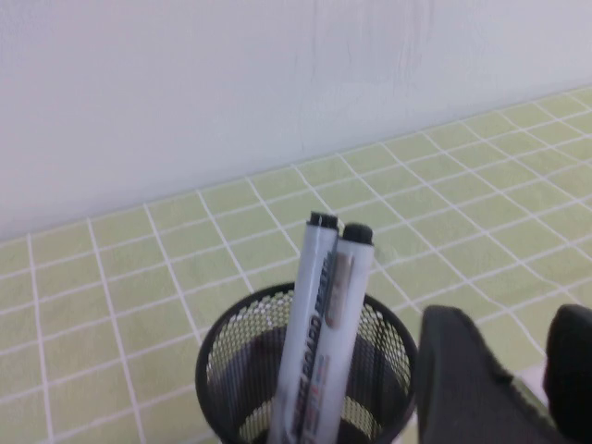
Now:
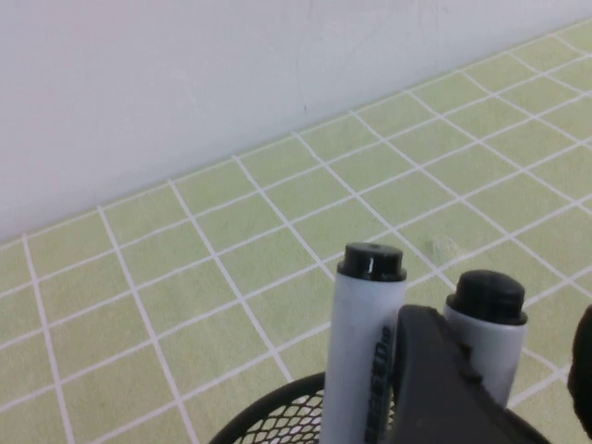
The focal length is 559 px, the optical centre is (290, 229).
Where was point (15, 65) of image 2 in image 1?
[104, 97]
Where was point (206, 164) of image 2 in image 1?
[225, 180]
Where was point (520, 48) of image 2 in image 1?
[471, 118]
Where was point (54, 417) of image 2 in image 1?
[110, 336]
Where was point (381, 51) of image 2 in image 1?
[363, 111]
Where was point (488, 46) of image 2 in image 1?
[447, 115]
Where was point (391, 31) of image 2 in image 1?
[372, 98]
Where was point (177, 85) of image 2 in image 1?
[211, 121]
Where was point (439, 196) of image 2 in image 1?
[391, 219]
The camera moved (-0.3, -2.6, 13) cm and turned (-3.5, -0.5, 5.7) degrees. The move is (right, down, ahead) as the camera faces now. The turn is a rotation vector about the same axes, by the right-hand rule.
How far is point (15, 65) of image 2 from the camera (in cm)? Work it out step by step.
Match in image 1: (104, 97)
Lens distortion: small
Without the rotation = (104, 97) rotated by (3.5, 0.5, -5.7) degrees = (93, 80)
Parallax in x = 93 - 15 = 78 px
Pixels from centre = 93 - 290 = -197 px
Depth = (focal length × move right - pixels from centre × move ahead) / parallax = (559 × (-0.3) - (-197) × 13) / 78 = (-167.7 - (-2561)) / 78 = 2393.3 / 78 = 30.7 cm
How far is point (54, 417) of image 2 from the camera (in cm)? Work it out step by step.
Match in image 1: (110, 336)
Lens distortion: small
Without the rotation = (110, 336) rotated by (3.5, 0.5, -5.7) degrees = (127, 318)
Parallax in y = 318 - 417 = -99 px
Pixels from centre = 318 - 229 = 89 px
Depth = (focal length × move down - pixels from centre × move ahead) / parallax = (559 × (-2.6) - 89 × 13) / (-99) = (-1453.4 - 1157) / (-99) = -2610.4 / (-99) = 26.4 cm
